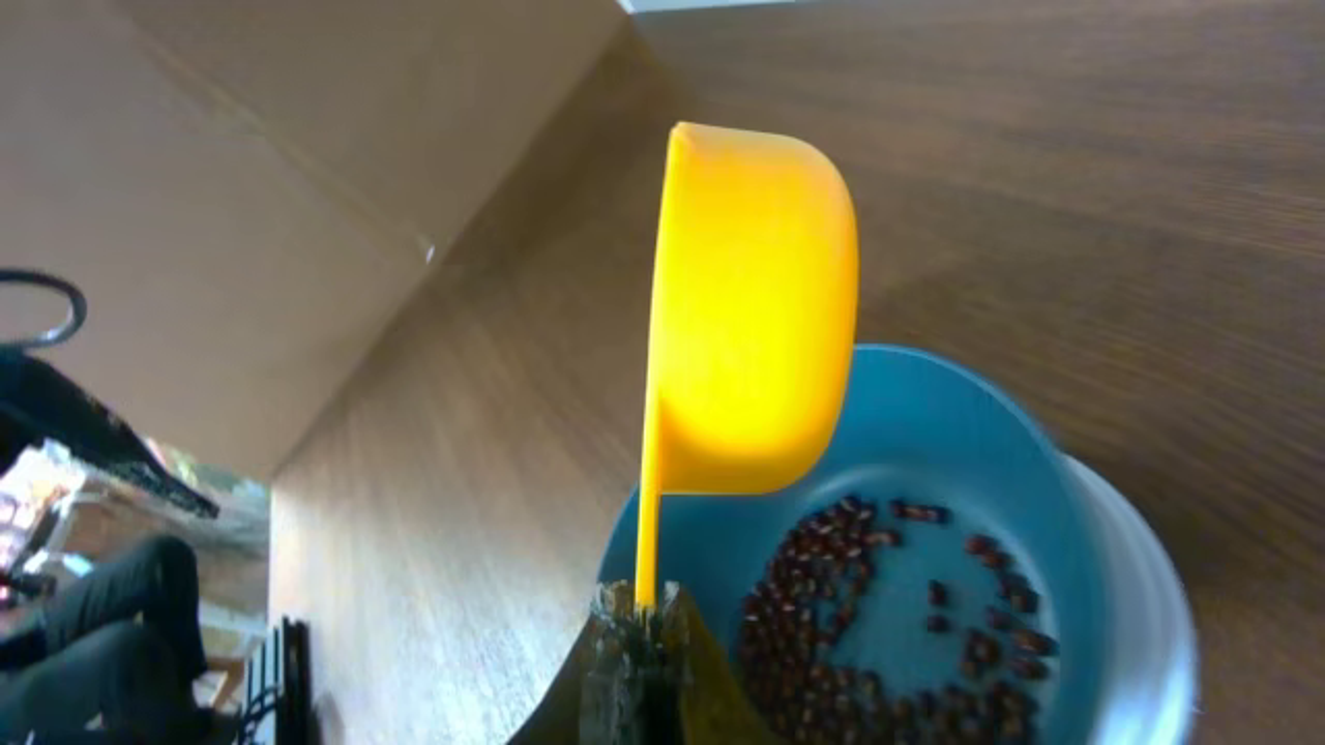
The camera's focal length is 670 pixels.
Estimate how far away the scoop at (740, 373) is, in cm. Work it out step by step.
Real span ≈ 3.2 cm
Opposite edges: (649, 364), (845, 384)
Span in pixels = sqrt((845 - 649)^2 + (384 - 364)^2) = 197 px
Depth = focal length * real span / span in pixels = 670 * 3.2 / 197 = 10.9 cm
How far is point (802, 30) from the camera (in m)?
0.584
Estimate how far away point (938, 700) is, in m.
0.215
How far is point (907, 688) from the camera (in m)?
0.224
